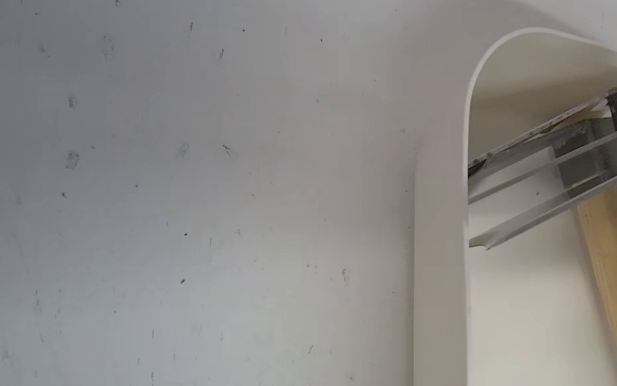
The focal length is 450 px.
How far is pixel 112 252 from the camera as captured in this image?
219 mm

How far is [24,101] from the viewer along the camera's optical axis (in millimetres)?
227

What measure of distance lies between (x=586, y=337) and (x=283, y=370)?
0.200m

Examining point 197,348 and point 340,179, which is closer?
point 197,348

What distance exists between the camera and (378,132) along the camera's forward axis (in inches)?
10.25

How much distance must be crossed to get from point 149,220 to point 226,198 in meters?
0.034

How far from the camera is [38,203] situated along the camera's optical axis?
8.60 inches

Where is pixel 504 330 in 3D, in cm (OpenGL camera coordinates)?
(11.9, -7.9, -24.7)

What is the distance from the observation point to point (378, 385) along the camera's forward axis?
226mm

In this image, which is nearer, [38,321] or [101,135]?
[38,321]

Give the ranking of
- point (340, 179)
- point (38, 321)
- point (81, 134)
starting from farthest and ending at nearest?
point (340, 179) → point (81, 134) → point (38, 321)

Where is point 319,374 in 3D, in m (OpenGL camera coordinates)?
(0.007, -0.085, -0.222)

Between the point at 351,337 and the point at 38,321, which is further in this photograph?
the point at 351,337

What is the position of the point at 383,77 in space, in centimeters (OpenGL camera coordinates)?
(4.7, 6.4, -27.0)

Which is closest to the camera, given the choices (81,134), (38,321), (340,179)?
(38,321)

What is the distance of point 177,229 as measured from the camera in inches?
8.91

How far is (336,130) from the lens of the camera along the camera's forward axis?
0.836ft

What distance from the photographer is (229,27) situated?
0.255m

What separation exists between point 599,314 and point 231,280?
23.9 centimetres

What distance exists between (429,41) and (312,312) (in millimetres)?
176

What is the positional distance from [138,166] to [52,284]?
0.057 metres

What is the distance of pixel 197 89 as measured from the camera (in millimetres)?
244

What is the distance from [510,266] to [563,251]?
4.8cm
